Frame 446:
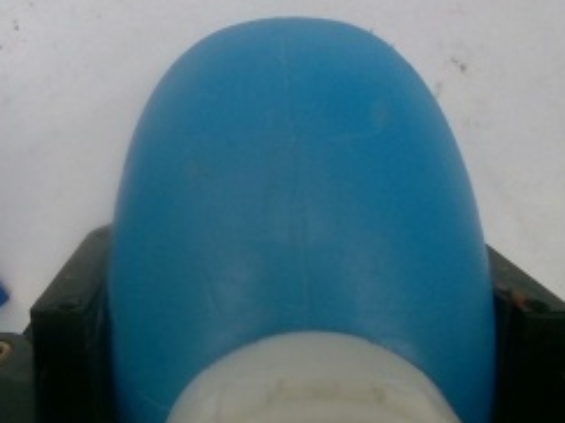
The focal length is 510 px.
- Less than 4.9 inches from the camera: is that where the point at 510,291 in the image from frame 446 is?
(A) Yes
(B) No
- (A)
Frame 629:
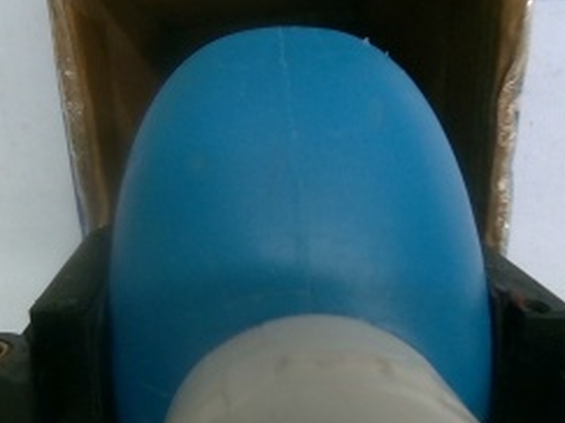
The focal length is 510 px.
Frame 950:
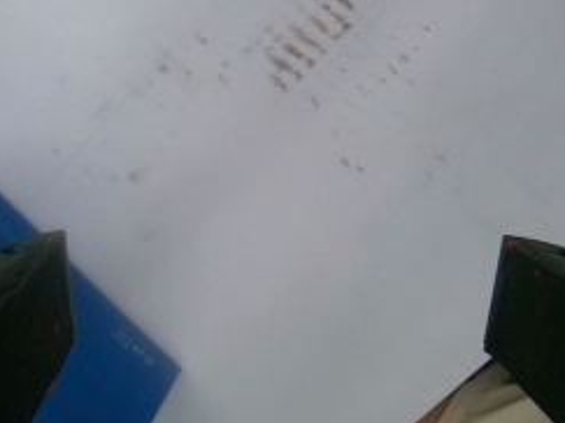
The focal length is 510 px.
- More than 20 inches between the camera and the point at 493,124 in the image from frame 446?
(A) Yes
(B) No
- (B)
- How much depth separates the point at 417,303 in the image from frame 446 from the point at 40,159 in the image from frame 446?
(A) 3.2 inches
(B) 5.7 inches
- (B)
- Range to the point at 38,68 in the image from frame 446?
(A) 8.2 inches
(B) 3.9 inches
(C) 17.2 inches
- (A)
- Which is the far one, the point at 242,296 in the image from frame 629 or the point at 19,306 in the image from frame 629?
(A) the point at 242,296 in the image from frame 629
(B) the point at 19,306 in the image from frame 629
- (B)
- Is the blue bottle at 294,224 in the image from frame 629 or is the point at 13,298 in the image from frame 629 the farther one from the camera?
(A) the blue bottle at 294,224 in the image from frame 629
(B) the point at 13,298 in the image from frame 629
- (B)
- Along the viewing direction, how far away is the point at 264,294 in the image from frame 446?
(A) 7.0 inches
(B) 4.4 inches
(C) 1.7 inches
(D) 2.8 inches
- (D)
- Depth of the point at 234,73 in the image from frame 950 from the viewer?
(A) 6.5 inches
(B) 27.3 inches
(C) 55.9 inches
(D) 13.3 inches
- (D)
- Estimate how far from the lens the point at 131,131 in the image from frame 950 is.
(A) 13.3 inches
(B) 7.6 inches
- (A)
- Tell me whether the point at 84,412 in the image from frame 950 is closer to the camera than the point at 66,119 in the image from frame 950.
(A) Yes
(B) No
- (A)
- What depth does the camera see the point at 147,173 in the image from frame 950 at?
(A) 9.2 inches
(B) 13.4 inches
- (B)
